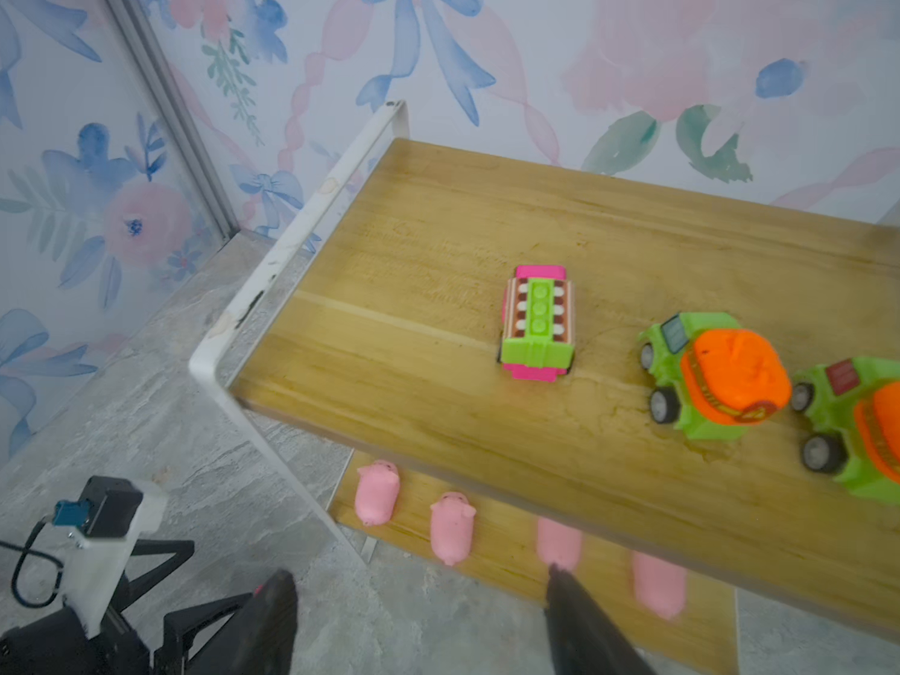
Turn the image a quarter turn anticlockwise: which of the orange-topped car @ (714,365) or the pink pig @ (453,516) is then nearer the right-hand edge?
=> The pink pig
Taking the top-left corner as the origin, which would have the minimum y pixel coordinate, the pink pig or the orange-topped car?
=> The orange-topped car
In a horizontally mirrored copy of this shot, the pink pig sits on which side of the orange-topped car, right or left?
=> Right
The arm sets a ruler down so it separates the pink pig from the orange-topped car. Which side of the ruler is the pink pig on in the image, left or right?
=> Left
